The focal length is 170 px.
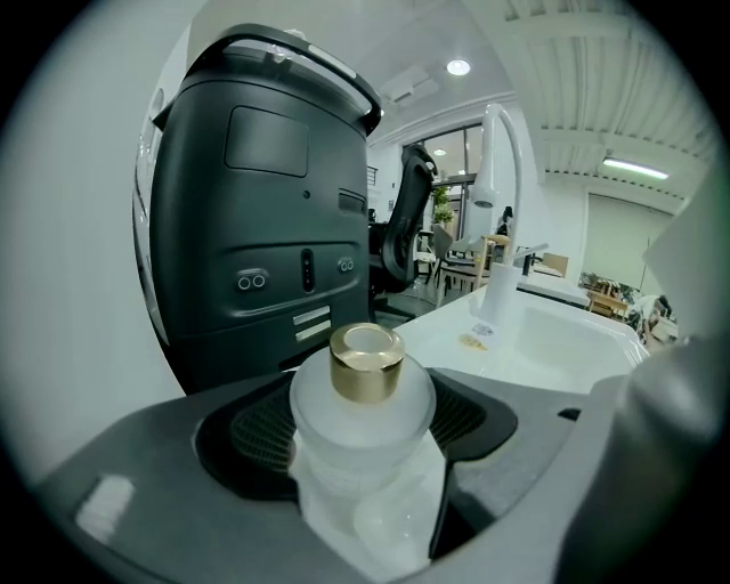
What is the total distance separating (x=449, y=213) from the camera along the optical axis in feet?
15.662

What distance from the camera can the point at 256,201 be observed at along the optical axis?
0.243 metres

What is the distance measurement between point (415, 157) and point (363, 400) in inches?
37.98

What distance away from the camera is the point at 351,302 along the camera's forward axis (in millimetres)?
486

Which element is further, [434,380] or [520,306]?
[520,306]

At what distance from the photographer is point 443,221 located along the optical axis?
4.976 m

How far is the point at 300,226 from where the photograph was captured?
316mm

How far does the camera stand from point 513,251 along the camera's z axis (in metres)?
0.260

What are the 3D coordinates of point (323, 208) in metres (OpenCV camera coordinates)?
(-0.088, -0.176, 0.346)

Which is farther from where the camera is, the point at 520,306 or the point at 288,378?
the point at 520,306

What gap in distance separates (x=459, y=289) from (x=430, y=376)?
2355mm

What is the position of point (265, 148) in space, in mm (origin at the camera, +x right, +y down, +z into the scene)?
(-171, -244, 223)

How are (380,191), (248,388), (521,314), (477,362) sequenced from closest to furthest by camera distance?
(248,388) → (477,362) → (521,314) → (380,191)

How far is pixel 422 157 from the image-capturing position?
774mm

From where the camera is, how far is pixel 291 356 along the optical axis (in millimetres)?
354

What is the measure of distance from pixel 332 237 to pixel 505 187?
5062mm

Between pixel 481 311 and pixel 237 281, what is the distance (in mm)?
453
